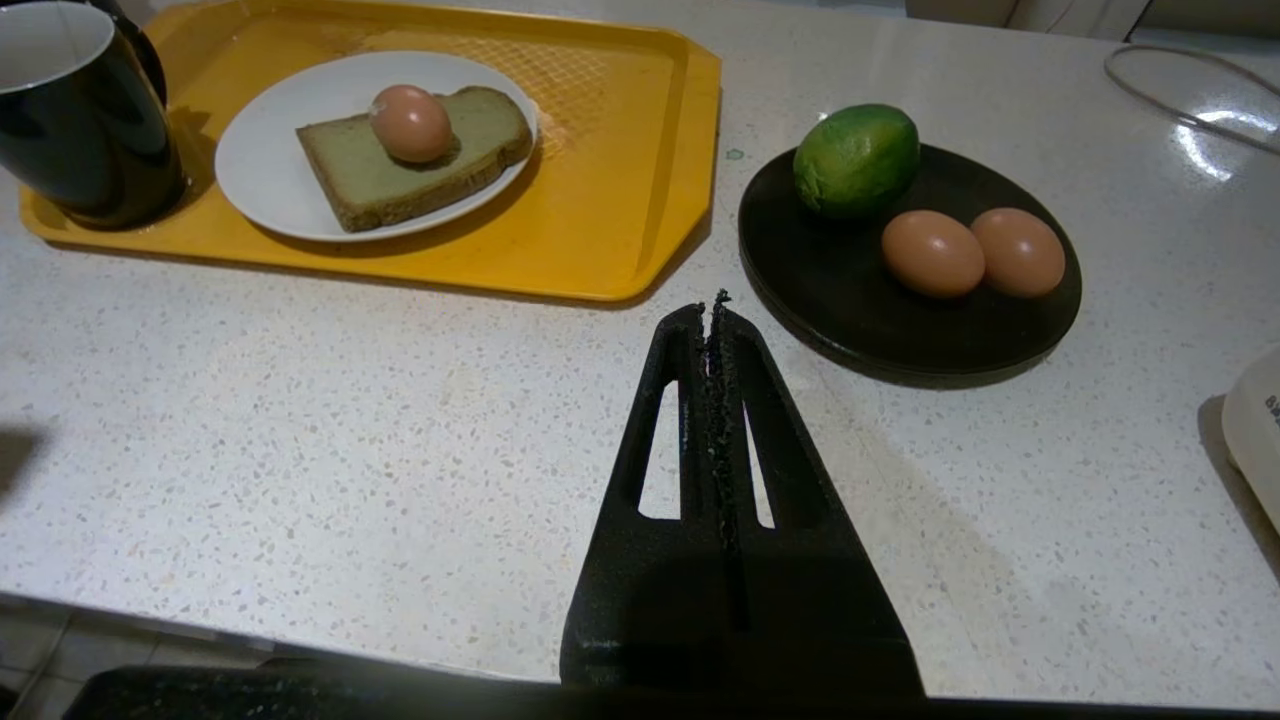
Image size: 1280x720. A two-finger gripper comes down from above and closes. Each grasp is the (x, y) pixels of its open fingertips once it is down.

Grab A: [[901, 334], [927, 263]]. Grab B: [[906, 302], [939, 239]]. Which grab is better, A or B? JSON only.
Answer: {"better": "B", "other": "finger_hits_object"}

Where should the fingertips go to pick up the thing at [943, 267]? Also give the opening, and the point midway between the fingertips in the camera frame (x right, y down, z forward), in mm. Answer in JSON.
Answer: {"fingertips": [[861, 249], [986, 298]], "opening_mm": 72, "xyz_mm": [156, -51, 359]}

